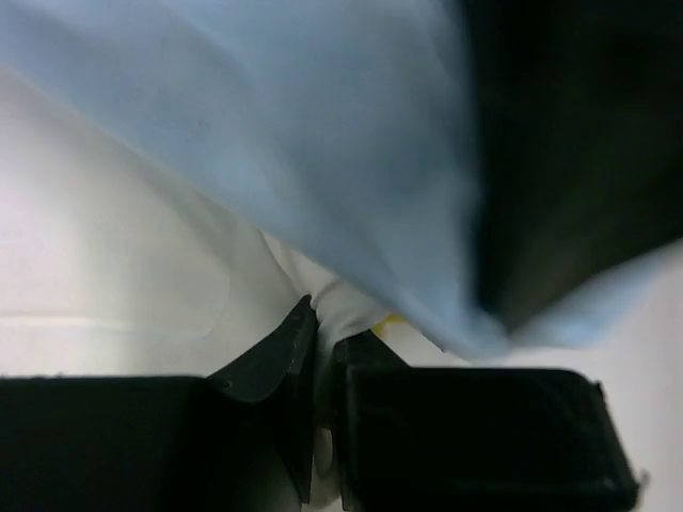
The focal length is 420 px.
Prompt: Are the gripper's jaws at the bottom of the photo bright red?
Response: No, they're black.

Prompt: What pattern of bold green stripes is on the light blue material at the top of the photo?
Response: It has no green stripes; it's plain light blue.

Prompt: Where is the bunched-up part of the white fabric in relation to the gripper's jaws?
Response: The bunched-up white fabric is between the gripper's two jaws.

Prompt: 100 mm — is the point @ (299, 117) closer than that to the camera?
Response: No

